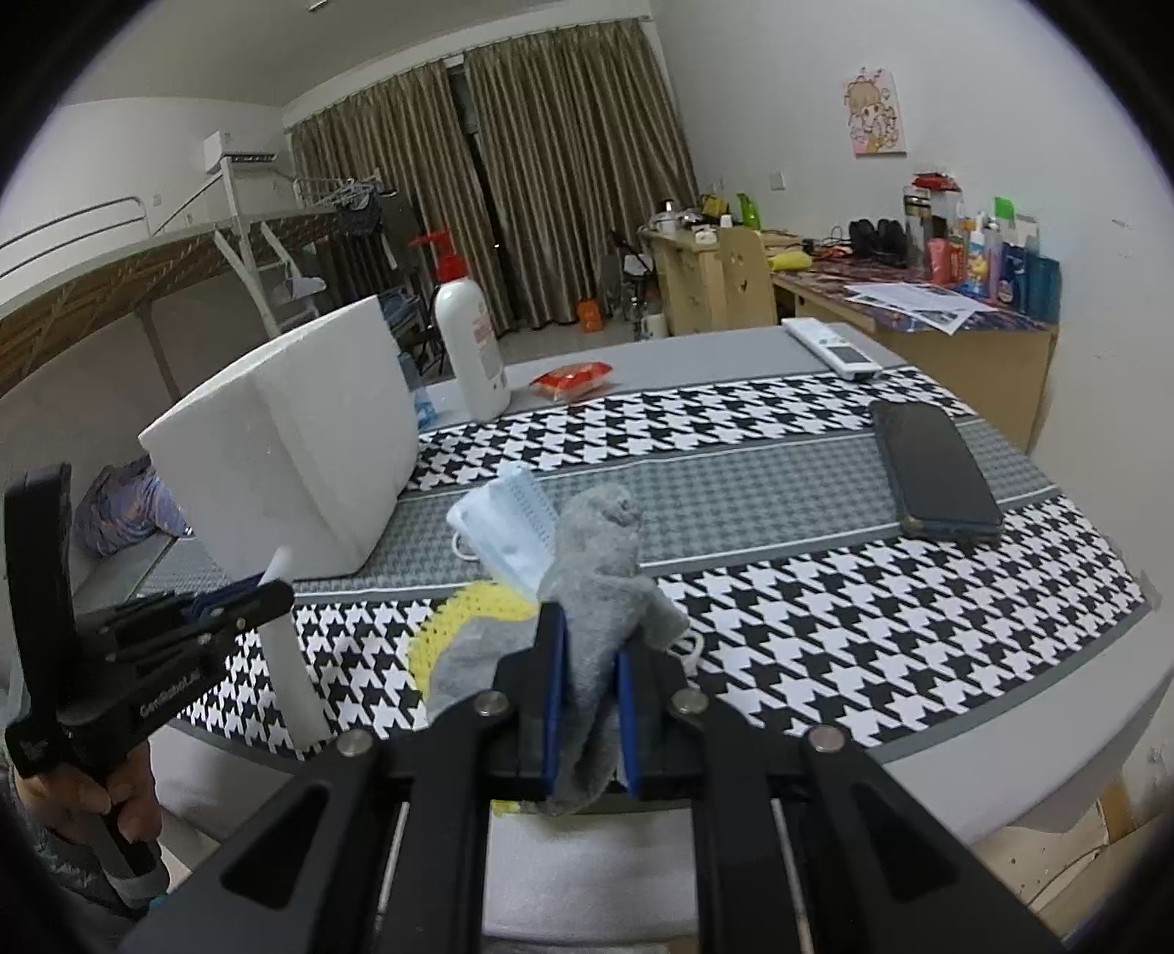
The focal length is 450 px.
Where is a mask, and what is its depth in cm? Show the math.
Position in the image: (507, 518)
Endpoints: (485, 568), (538, 484)
Apparent size = √((538 − 485)² + (568 − 484)²) = 99 px
Actual size ≈ 4.7 cm
Distance = focal length × actual size / apparent size = 450 × 4.7 / 99 = 21.4 cm
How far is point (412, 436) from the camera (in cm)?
39.1
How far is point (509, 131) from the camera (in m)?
2.697
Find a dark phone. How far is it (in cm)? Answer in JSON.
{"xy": [943, 494], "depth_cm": 21.5}
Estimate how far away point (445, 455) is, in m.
0.409
